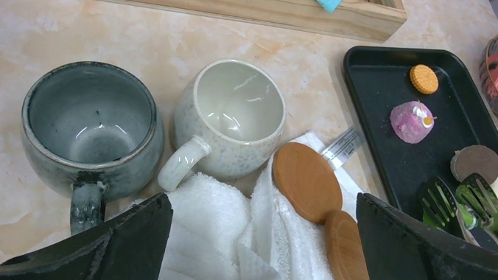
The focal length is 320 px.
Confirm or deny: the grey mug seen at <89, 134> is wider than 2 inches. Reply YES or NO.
YES
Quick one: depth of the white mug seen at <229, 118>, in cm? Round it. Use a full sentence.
The distance from the camera to the white mug seen at <229, 118> is 33 centimeters.
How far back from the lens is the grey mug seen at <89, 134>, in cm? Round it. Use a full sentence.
Seen from the camera, the grey mug seen at <89, 134> lies at a depth of 28 centimeters.
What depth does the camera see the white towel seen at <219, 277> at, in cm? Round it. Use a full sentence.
Along the camera's viewing axis, the white towel seen at <219, 277> is 21 centimeters out.
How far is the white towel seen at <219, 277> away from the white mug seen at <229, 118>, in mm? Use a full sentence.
Measured point to point, the white towel seen at <219, 277> and the white mug seen at <229, 118> are 166 millimeters apart.
